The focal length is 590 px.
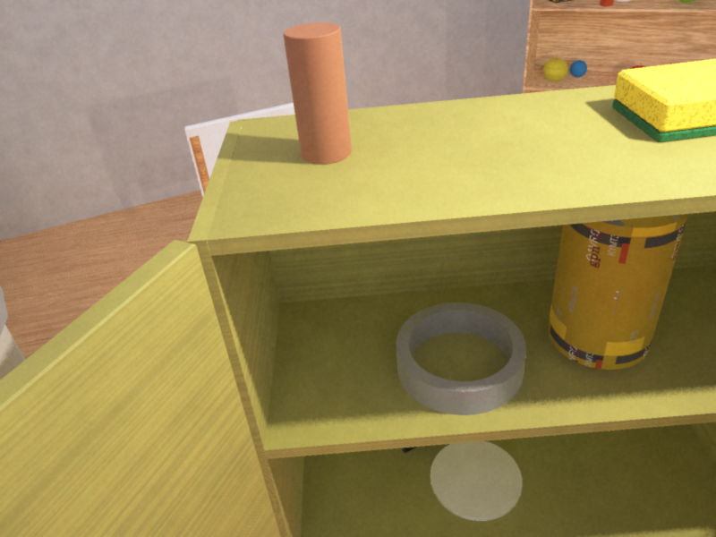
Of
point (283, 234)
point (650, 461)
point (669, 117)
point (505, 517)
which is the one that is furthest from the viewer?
point (650, 461)

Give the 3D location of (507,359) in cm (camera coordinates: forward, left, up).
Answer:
(45.2, -11.5, -7.0)

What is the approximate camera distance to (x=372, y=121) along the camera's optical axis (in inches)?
16.13

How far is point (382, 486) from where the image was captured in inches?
22.25

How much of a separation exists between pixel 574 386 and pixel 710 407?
8.8cm

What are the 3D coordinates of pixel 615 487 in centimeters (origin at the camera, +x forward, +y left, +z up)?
(54.5, -23.8, -20.2)

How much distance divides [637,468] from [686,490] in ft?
0.140

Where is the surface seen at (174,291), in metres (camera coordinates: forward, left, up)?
(0.292, 0.091, -0.011)

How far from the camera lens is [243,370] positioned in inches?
14.18

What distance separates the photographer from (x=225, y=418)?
1.172 ft

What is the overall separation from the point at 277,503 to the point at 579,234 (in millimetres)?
288

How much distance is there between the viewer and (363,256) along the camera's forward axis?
503 mm

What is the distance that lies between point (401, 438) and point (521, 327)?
146mm

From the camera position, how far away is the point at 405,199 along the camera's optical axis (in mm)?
319

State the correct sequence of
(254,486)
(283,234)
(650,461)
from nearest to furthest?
(283,234) < (254,486) < (650,461)

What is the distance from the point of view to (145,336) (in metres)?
0.280

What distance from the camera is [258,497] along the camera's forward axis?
0.415 meters

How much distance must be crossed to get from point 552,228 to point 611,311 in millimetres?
116

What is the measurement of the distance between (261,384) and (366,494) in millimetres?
213

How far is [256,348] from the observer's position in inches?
15.92

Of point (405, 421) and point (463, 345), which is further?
point (463, 345)

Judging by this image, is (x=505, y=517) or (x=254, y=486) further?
(x=505, y=517)
